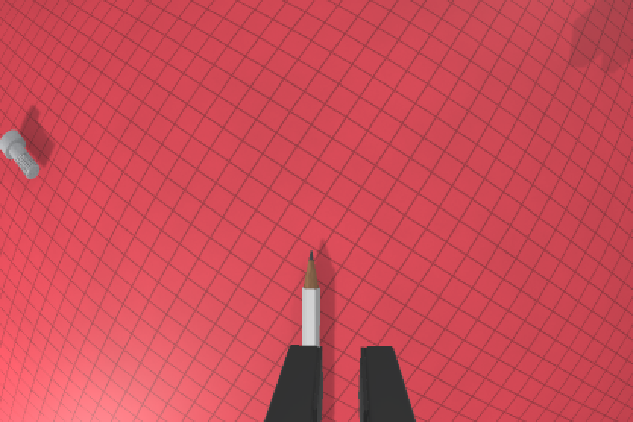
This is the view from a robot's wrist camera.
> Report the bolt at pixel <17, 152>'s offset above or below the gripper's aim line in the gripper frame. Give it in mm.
46 mm up
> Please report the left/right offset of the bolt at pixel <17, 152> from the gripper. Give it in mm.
186 mm left
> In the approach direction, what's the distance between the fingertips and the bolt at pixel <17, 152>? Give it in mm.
92 mm
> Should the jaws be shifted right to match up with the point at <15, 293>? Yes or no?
No
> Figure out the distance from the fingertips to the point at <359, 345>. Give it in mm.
93 mm
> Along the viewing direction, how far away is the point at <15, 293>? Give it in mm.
178 mm
